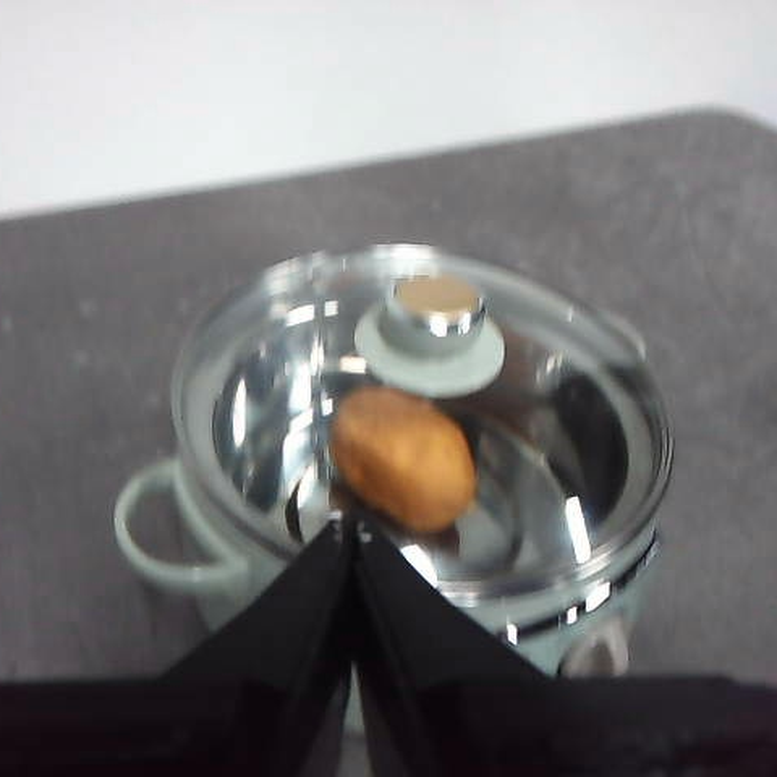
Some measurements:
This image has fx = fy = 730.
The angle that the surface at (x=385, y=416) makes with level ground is 15 degrees.
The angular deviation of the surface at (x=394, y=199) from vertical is 90 degrees.
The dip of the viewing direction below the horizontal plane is 41 degrees.
